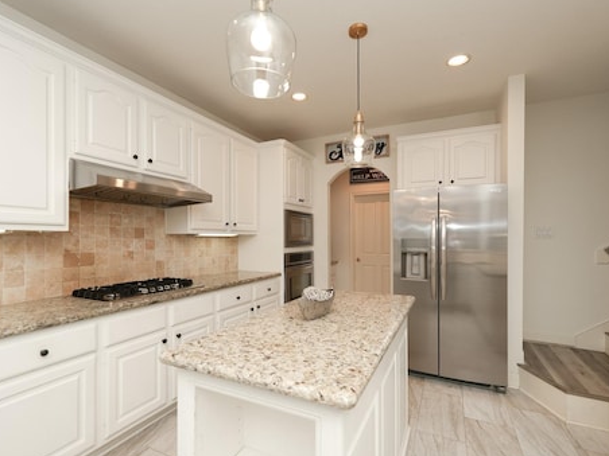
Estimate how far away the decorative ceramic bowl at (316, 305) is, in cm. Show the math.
Edges: (298, 303), (332, 303)
True span ≈ 16.6 cm
Span in the image = 332 - 298 = 34 px
Focal length ≈ 300 px
Depth = focal length · true span / span in the image = 300 · 16.6 / 34 = 146.5 cm
